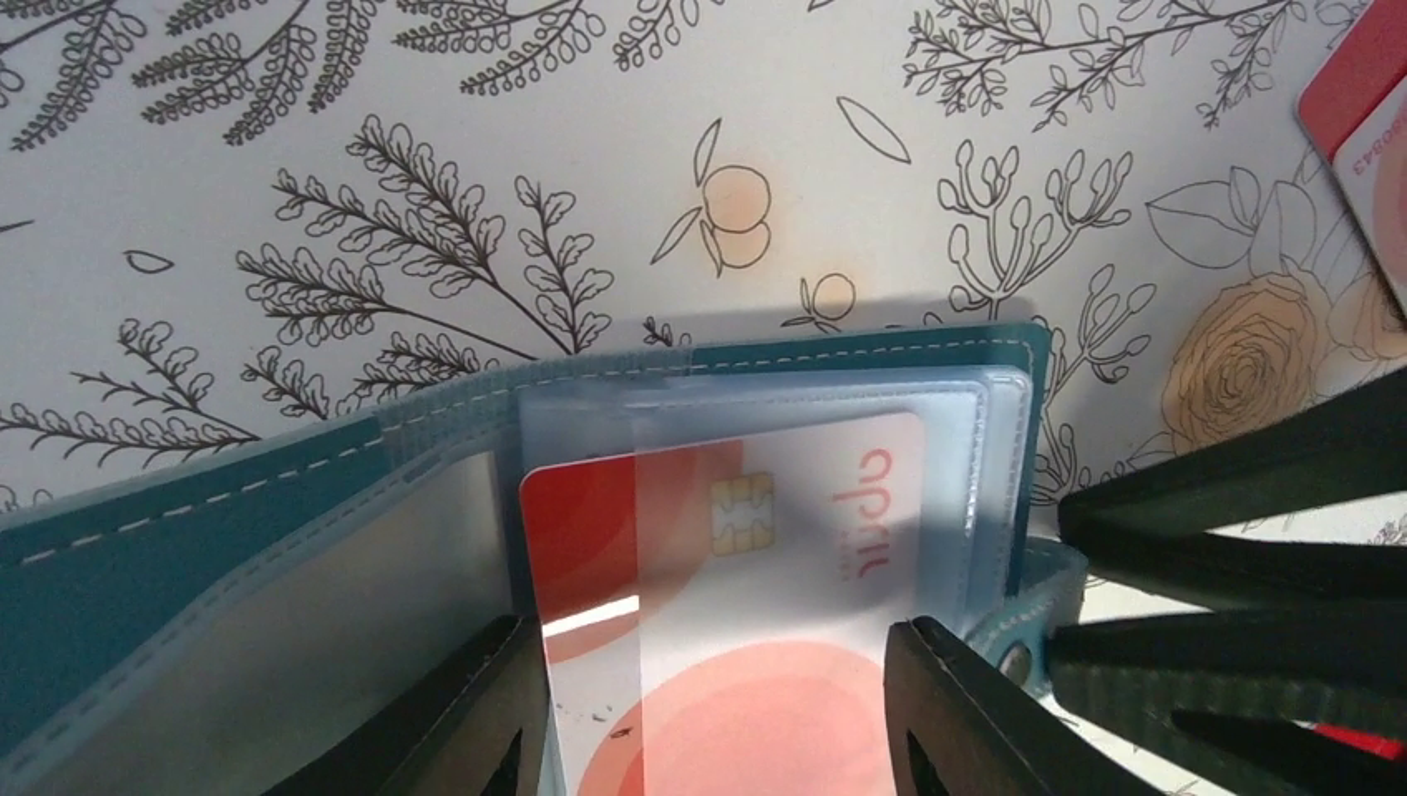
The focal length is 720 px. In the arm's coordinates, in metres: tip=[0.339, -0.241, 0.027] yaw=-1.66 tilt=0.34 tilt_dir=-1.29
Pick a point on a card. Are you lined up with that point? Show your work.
Card: pixel (725, 551)
Spot straight below the gripper: (712, 640)
Offset right in the image ~ 0.003 m
Offset up in the image ~ 0.013 m
Image right, in the arm's axes = (cos(yaw), sin(yaw)) = (cos(-1.66), sin(-1.66)) = (-0.089, -0.996)
Image up, in the arm's axes = (-sin(yaw), cos(yaw)) = (0.996, -0.089)
Move = offset right * image right + offset up * image up = 0.003 * (-0.089, -0.996) + 0.013 * (0.996, -0.089) = (0.013, -0.004) m
Goal = tip + move = (0.339, -0.241) + (0.013, -0.004) = (0.352, -0.245) m
Distance to move = sqrt(0.013**2 + (-0.004)**2) = 0.014 m
Lined up (within 0.02 m)? 0.014 < 0.02, so yes
